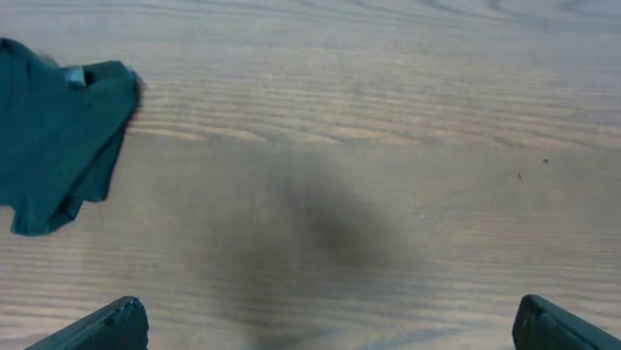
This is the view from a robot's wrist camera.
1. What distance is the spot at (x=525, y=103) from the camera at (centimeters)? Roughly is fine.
That's 43 cm.
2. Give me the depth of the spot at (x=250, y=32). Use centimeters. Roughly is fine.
Its depth is about 48 cm.
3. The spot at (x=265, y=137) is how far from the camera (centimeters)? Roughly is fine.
Close to 40 cm.
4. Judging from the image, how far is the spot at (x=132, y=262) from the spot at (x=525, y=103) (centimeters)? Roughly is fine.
Around 43 cm, point to point.
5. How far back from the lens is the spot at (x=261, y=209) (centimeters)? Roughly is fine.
36 cm.
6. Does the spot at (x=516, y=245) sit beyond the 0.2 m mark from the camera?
Yes
